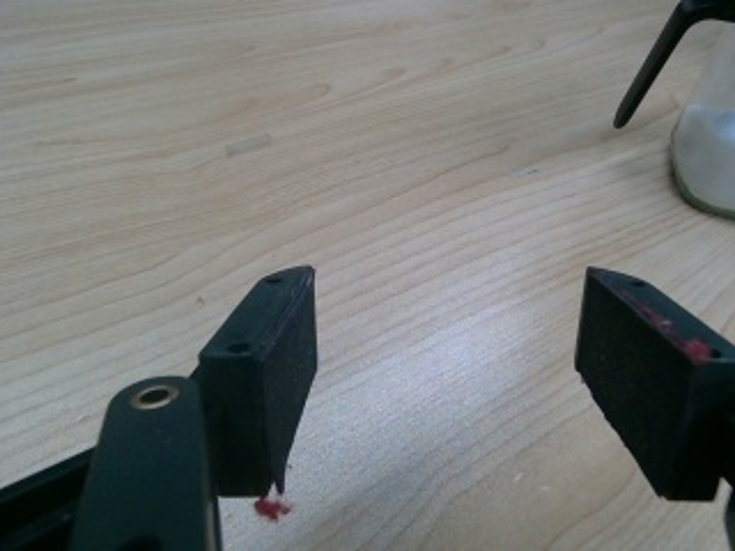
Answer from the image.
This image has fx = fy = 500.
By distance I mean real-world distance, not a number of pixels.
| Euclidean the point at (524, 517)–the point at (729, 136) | 17.3 cm. |
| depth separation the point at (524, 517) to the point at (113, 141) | 10.8 cm. |
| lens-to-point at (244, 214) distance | 19.9 cm. |
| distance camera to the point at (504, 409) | 14.3 cm. |
